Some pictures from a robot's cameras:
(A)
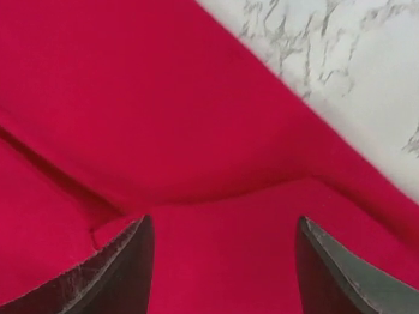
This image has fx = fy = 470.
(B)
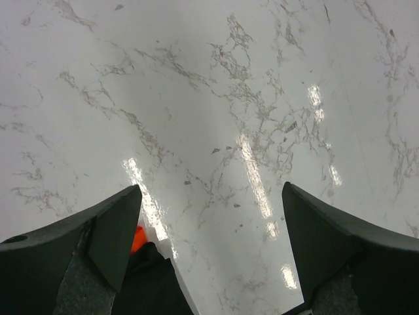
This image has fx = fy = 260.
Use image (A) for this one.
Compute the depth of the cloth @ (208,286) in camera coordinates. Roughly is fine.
24 centimetres or so.
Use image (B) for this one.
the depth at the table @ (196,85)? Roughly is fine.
I'd say 36 centimetres.
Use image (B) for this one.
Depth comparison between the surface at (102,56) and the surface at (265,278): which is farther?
That's the surface at (265,278).
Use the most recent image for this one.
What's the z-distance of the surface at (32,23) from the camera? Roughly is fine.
The camera is 31 centimetres from the surface at (32,23).
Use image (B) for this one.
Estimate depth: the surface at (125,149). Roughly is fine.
About 35 centimetres.
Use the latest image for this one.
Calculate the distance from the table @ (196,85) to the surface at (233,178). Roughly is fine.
Around 15 centimetres.
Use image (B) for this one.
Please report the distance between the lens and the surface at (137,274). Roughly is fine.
I'd say 33 centimetres.
